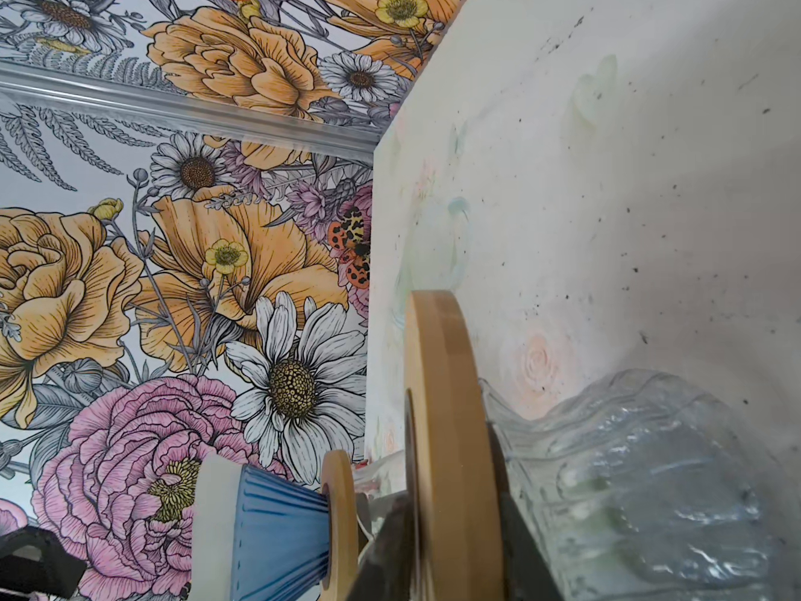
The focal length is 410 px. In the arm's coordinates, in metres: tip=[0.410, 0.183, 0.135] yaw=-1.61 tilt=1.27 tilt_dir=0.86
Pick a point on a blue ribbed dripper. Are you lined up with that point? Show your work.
Blue ribbed dripper: pixel (278, 529)
Going straight down, the gripper lands at: (772, 465)
Error right in the image ≈ -0.183 m
Error up in the image ≈ -0.056 m
Image right, in the arm's axes = (cos(yaw), sin(yaw)) = (cos(-1.61), sin(-1.61)) = (-0.039, -0.999)
Image up, in the arm's axes = (-sin(yaw), cos(yaw)) = (0.999, -0.039)
Move = error right × image right + error up × image up = -0.183 × (-0.039, -0.999) + (-0.056) × (0.999, -0.039) = (-0.049, 0.185) m
Goal = tip + move = (0.410, 0.183) + (-0.049, 0.185) = (0.361, 0.368) m
Distance to move = √((-0.049)² + 0.185²) = 0.191 m
Lined up (within 0.02 m)? 0.191 ≥ 0.02, so no
